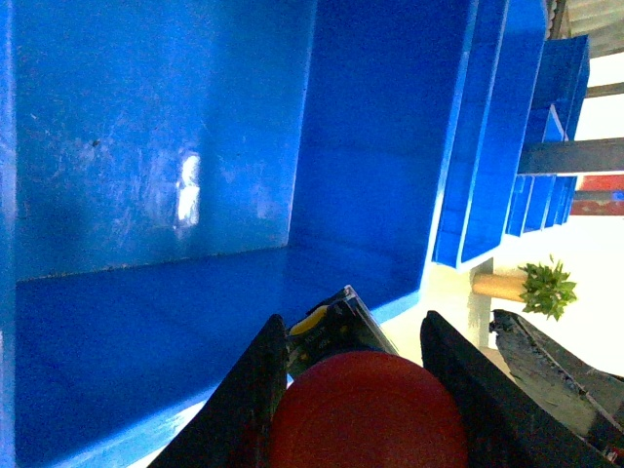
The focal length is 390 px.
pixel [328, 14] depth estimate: 413 mm
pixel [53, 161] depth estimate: 256 mm
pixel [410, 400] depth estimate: 69 mm
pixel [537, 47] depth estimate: 728 mm
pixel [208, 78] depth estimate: 340 mm
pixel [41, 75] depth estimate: 243 mm
